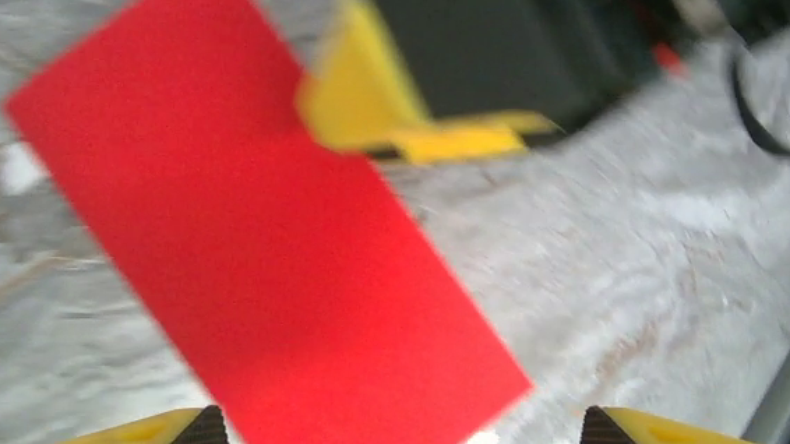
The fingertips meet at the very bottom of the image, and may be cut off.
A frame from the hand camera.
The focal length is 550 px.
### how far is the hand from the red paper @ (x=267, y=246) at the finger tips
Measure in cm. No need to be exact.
11 cm

